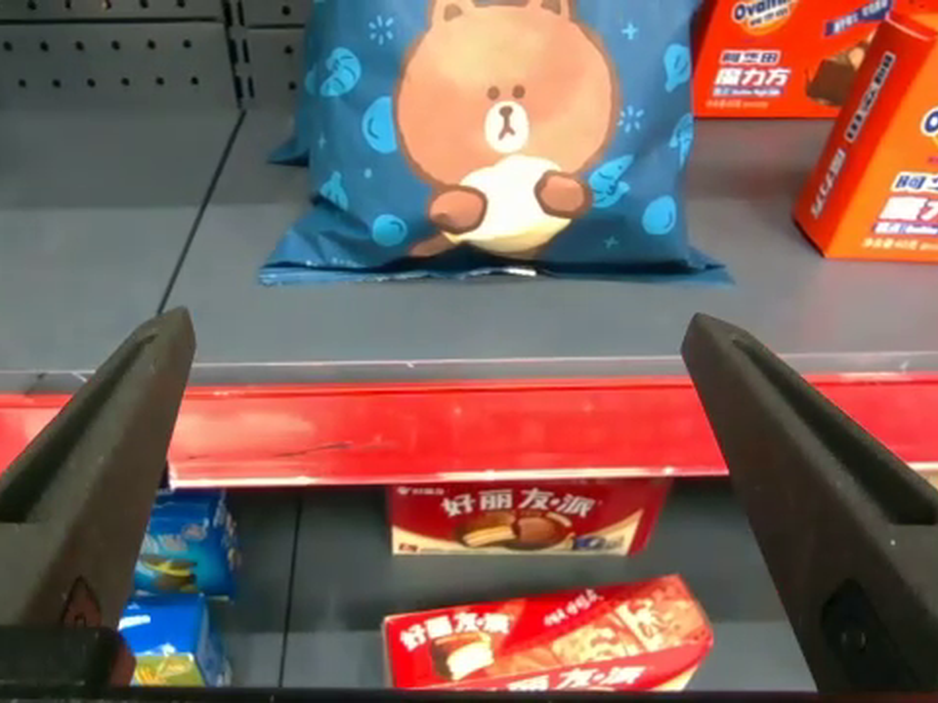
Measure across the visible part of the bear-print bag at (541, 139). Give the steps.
True span ≈ 16.3 cm
Edges: (308, 141), (693, 138)
Span in the image = √((693 − 308)² + (141 − 138)²) = 385 px
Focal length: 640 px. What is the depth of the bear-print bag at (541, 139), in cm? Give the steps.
Depth = focal length × true span ÷ span in the image = 640 × 16.3 ÷ 385 = 27.1 cm
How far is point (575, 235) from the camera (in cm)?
26.9
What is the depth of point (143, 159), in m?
0.406
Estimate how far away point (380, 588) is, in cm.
60.8
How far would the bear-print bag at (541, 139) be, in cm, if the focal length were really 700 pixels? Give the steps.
Depth = focal length × true span ÷ span in the image = 700 × 16.3 ÷ 385 = 29.6 cm
